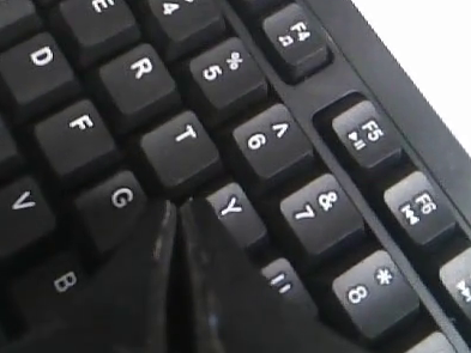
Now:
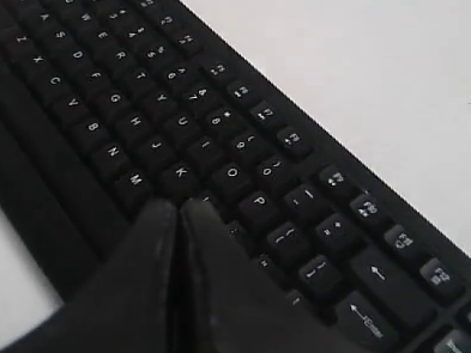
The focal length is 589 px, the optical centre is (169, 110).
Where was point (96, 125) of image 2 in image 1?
[73, 272]
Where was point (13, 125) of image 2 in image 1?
out of view
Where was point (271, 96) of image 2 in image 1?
out of view
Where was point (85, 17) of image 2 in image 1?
out of view
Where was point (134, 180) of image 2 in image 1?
out of view
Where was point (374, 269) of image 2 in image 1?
out of view
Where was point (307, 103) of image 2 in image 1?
out of view
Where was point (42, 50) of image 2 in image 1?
out of view
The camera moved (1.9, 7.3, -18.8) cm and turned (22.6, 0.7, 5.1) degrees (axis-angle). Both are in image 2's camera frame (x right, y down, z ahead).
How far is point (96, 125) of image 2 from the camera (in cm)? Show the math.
Same point in image 1: (73, 272)
Lens distortion: small
Corrected for the turn = (73, 272) rotated by (-22.6, -0.7, -5.1) degrees = (73, 582)
Disparity in y = 582 − 125 = 457 px
Pixels from centre = 582 − 110 = 472 px
Depth = (focal length × move down − pixels from centre × move ahead) ÷ disparity = (589 × 7.3 − 472 × (-18.8)) ÷ 457 = (4299.7 − (-8873.6)) ÷ 457 = 13173.3 ÷ 457 = 28.8 cm
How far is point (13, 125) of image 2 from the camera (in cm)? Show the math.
Same point in image 1: out of view, so can't triangulate
Depth by eye ≈ 29.1 cm
